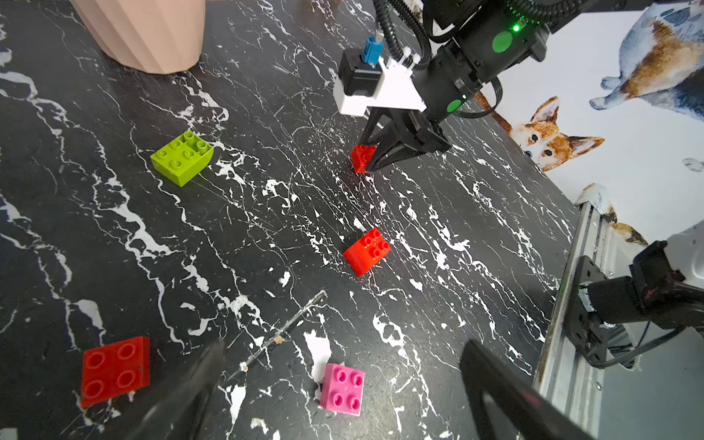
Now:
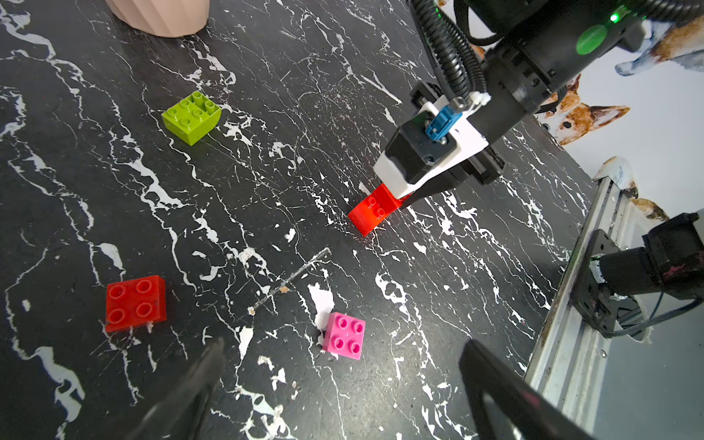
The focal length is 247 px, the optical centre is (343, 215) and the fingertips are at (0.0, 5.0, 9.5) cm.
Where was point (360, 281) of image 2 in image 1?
[358, 325]
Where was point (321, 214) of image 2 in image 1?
[317, 254]
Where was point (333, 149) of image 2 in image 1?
[328, 185]
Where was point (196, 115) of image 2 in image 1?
[187, 156]
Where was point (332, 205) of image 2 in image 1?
[327, 244]
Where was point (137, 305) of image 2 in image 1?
[118, 374]
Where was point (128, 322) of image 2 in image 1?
[107, 394]
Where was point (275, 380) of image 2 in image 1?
out of view
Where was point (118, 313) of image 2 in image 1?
[96, 385]
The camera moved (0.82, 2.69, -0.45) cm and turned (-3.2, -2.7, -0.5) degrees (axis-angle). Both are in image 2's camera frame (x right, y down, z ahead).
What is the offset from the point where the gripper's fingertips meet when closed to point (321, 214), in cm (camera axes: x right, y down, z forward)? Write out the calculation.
Same point in image 1: (317, 254)
Lens distortion: small, but non-square pixels can throw off triangulation
Estimated depth ≈ 28.5 cm
Right of the camera = (x − centre x) × depth ÷ focal length = (321 − 343) × 28.5 ÷ 247 = -2.5 cm
Down from the camera = (y − centre y) × depth ÷ focal length = (214 − 215) × 28.5 ÷ 247 = -0.1 cm
From the fingertips = (right, down, depth) − fingertips = (-2.5, -0.1, 28.5) − (0.0, 5.0, 9.5) = (-2.5, -5.1, 19.0) cm
Would closing now pinch that exact spot? no
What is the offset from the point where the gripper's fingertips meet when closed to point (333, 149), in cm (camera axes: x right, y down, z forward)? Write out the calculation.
Same point in image 1: (328, 185)
Lens distortion: small, but non-square pixels can throw off triangulation
Estimated depth ≈ 32.7 cm
Right of the camera ≈ -1.3 cm
Down from the camera ≈ -8.2 cm
From the fingertips = (right, down, depth) − fingertips = (-1.3, -8.2, 32.7) − (0.0, 5.0, 9.5) = (-1.3, -13.2, 23.2) cm
Would closing now pinch that exact spot? no
